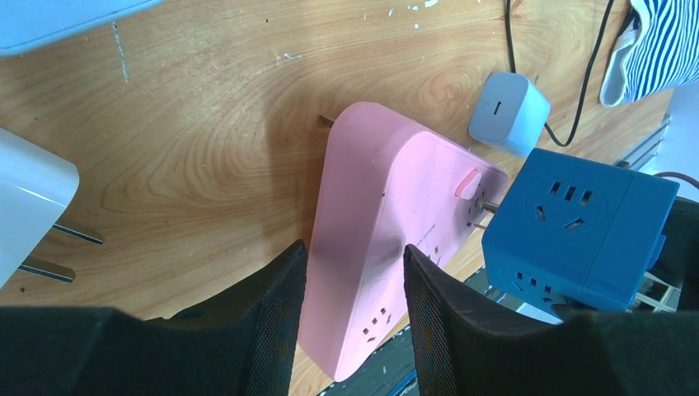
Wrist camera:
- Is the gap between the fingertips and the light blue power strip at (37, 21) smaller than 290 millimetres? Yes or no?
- yes
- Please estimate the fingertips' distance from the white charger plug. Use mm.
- approx. 129 millimetres
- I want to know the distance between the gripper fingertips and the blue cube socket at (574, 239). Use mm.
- approx. 91 millimetres
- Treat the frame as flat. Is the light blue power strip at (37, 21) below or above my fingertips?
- above
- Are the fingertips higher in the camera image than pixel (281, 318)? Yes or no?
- yes
